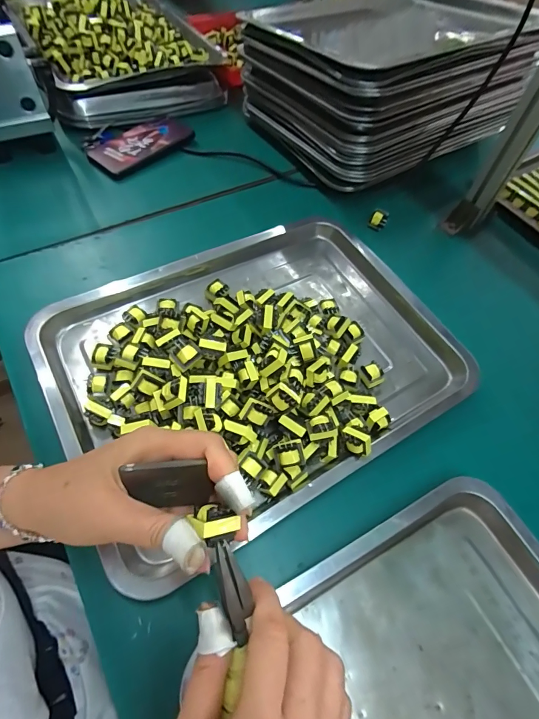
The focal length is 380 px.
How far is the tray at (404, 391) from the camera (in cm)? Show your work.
Edges: (67, 457), (445, 326)
True size ≈ 39.8 cm
Size in the image = √((445 − 67)² + (457 − 326)²) = 400 px
Distance from the camera = focal length × true size / size in the image = 380 × 39.8 / 400 = 37.8 cm
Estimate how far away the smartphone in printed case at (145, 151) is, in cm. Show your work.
Edges: (96, 165), (189, 126)
True size ≈ 15.3 cm
Size in the image = √((189 − 96)² + (165 − 126)²) = 101 px
Distance from the camera = focal length × true size / size in the image = 380 × 15.3 / 101 = 57.6 cm
